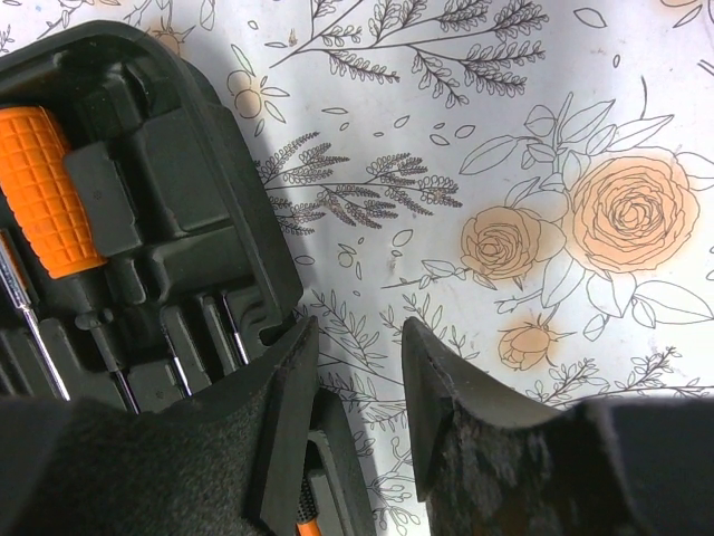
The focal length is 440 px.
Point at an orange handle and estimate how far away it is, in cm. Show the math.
Location: (36, 183)
Endpoints: (8, 200), (70, 180)
Size in pixels = sqrt((70 - 8)^2 + (200 - 180)^2) = 65 px
Physical size: about 2.4 cm
Depth = focal length * physical size / size in pixels = 440 * 2.4 / 65 = 16.2 cm
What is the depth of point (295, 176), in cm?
16.3
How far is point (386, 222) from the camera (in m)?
0.159
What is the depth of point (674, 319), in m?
0.145
